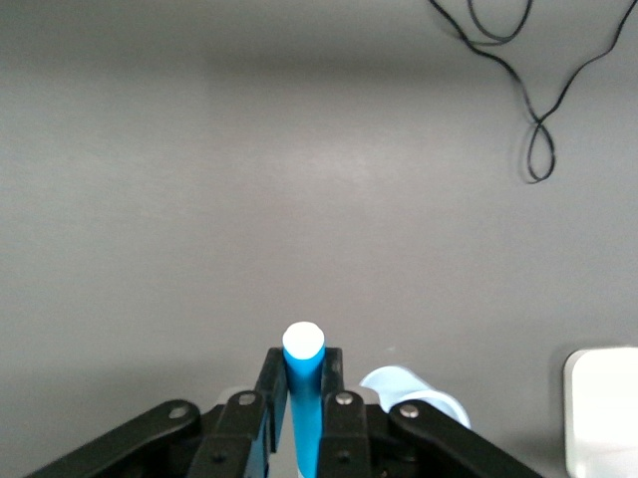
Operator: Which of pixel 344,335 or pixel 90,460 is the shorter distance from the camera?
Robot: Pixel 90,460.
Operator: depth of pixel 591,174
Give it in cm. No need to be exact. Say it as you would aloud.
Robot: Forty-nine centimetres.
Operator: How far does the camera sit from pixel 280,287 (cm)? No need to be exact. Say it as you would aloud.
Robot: Forty-two centimetres.
